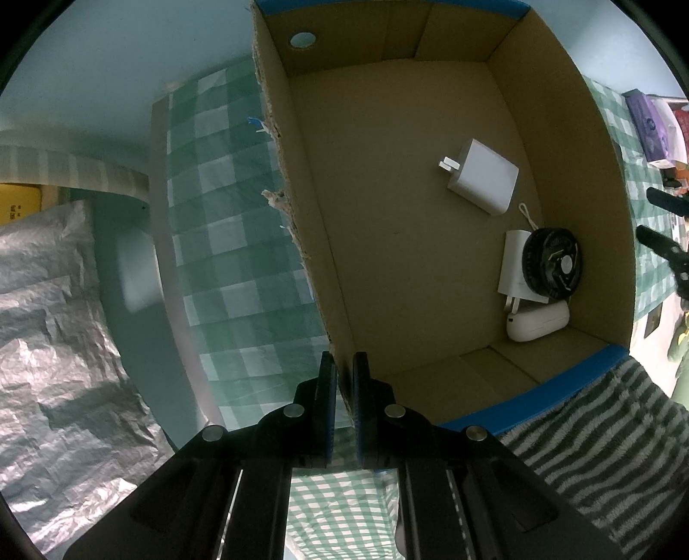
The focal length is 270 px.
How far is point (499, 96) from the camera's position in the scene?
0.605 feet

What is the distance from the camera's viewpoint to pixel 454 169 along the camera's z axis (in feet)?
0.608

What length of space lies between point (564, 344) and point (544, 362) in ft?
0.121

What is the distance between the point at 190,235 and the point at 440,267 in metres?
0.227

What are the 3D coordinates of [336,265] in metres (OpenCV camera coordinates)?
(-0.006, -0.020, 0.213)

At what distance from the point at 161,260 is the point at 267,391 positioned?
0.167 metres

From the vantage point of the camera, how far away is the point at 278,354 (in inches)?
8.97

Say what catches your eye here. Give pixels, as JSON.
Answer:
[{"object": "yellow box", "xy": [20, 202]}]

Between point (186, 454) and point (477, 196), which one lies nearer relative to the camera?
point (186, 454)

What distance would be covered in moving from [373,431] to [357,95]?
0.817ft

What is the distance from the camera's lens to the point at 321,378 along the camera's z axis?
0.321 feet

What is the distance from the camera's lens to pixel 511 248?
7.64 inches

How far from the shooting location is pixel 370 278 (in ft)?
0.704

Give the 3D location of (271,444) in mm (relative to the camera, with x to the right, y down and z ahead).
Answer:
(-20, 42, 62)

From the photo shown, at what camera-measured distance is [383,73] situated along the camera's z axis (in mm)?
186

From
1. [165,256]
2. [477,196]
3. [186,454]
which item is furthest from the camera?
[165,256]

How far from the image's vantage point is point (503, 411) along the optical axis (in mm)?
128
